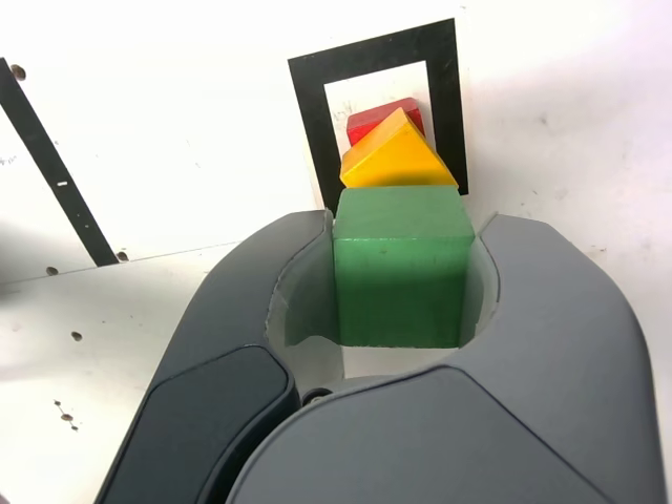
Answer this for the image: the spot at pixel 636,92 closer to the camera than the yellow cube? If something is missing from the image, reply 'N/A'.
no
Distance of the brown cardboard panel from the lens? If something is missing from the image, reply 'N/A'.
N/A
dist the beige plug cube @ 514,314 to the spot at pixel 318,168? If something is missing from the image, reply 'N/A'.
N/A
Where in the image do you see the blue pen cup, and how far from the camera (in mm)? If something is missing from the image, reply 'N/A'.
N/A
